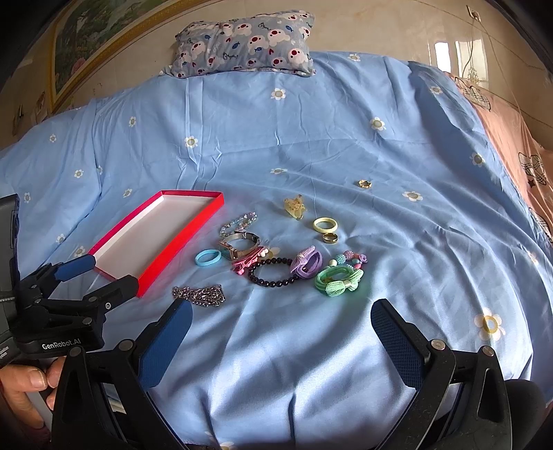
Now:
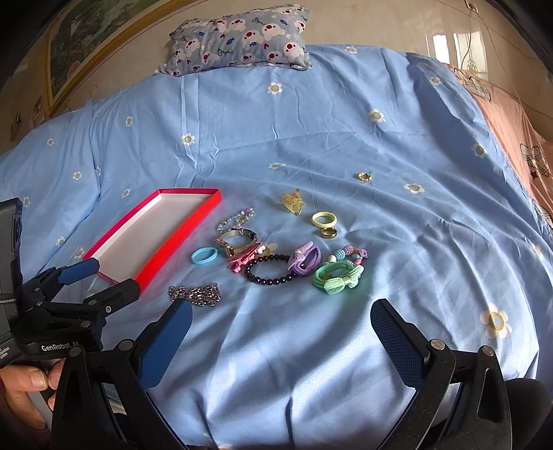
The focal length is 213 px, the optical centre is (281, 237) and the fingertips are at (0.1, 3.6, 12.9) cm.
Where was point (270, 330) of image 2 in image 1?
[273, 330]
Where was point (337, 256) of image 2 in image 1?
[338, 260]
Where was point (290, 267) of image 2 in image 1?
[292, 270]
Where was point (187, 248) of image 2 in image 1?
[189, 250]
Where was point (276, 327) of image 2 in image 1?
[279, 327]
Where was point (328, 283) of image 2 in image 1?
[329, 286]
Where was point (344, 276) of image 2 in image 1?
[344, 280]
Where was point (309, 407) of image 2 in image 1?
[311, 404]
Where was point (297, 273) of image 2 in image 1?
[299, 276]
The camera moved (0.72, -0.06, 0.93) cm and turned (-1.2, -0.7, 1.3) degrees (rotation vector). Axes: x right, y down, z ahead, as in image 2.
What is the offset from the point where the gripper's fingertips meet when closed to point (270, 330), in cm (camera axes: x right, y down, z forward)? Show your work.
In image 1: (273, 330)
Lens distortion: small
Without the rotation = (273, 330) rotated by (1.2, 0.7, -1.3) degrees = (278, 325)
Shift in x = 278 - 270 = 8 px, too small to triangulate
Depth by eye ≈ 18.4 cm
Right of the camera ≈ -1.0 cm
Down from the camera ≈ 8.6 cm
Offset = (right, down, depth) - fingertips = (-1.0, 8.6, 18.4) - (0.1, 3.6, 12.9) = (-1.1, 5.0, 5.5) cm
If I closed now, would that point be between the fingertips? no
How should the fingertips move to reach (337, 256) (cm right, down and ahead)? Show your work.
In image 1: (338, 260)
Lens distortion: small
Without the rotation = (338, 260) rotated by (1.2, 0.7, -1.3) degrees = (341, 254)
Shift in x = 341 - 337 = 4 px, too small to triangulate
Depth by eye ≈ 24.9 cm
Right of the camera ≈ 6.8 cm
Down from the camera ≈ 2.3 cm
Offset = (right, down, depth) - fingertips = (6.8, 2.3, 24.9) - (0.1, 3.6, 12.9) = (6.7, -1.3, 12.0) cm
If I closed now, would that point be between the fingertips? no
